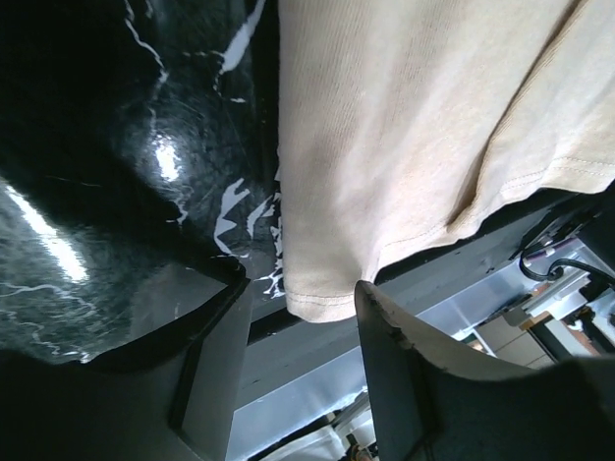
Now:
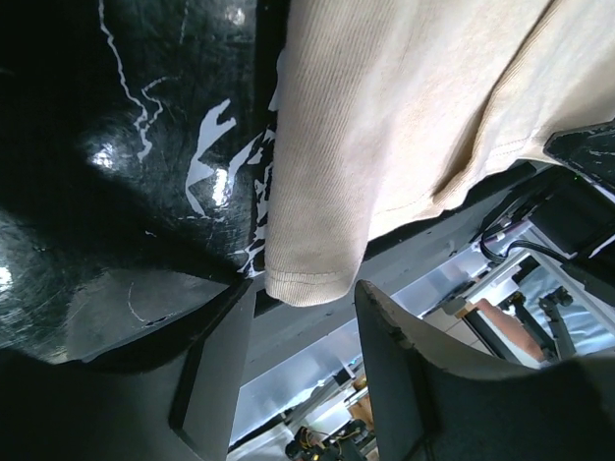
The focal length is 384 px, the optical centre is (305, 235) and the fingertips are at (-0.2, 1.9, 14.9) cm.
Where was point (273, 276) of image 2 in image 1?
[291, 297]
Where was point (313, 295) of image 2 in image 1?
[326, 314]
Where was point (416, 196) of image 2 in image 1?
[426, 228]
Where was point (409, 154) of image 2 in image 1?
[411, 197]
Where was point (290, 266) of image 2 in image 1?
[304, 290]
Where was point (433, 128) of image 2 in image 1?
[431, 175]
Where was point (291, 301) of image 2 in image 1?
[307, 317]
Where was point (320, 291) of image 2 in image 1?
[332, 311]
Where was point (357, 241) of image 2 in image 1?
[361, 271]
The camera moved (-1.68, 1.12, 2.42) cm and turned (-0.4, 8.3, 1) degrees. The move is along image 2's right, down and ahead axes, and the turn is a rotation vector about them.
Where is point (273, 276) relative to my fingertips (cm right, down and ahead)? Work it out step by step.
In image 1: (291, 297)
Lens distortion: small
Corrected for the turn = (291, 297) rotated by (0.4, -8.3, -1) degrees = (236, 296)
Parallax in x = 236 − 273 = -37 px
Pixels from centre = 236 − 305 = -69 px
Depth = (focal length × move right − pixels from centre × move ahead) ÷ parallax = (384 × (-1.68) − (-69) × 2.42) ÷ (-37) = (-645.12 − (-166.98)) ÷ (-37) = -478.14 ÷ (-37) = 12.9 cm
Right of the camera = (x − centre x) × depth ÷ focal length = (273 − 305) × 12.9 ÷ 384 = -1.1 cm
Down from the camera = (y − centre y) × depth ÷ focal length = (276 − 235) × 12.9 ÷ 384 = 1.4 cm
Offset = (right, down, depth) − fingertips = (-1.1, 1.4, 12.9) − (-0.2, 1.9, 14.9) = (-0.9, -0.5, -2.0) cm
Between the fingers? no
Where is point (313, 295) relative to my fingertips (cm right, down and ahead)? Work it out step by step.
In image 1: (326, 314)
Lens distortion: small
Corrected for the turn = (326, 314) rotated by (0.4, -8.3, -1) degrees = (272, 311)
Parallax in x = 272 − 313 = -41 px
Pixels from centre = 272 − 305 = -33 px
Depth = (focal length × move right − pixels from centre × move ahead) ÷ parallax = (384 × (-1.68) − (-33) × 2.42) ÷ (-41) = (-645.12 − (-79.86)) ÷ (-41) = -565.26 ÷ (-41) = 13.8 cm
Right of the camera = (x − centre x) × depth ÷ focal length = (313 − 305) × 13.8 ÷ 384 = 0.3 cm
Down from the camera = (y − centre y) × depth ÷ focal length = (295 − 235) × 13.8 ÷ 384 = 2.2 cm
Offset = (right, down, depth) − fingertips = (0.3, 2.2, 13.8) − (-0.2, 1.9, 14.9) = (0.5, 0.3, -1.1) cm
Between the fingers? yes
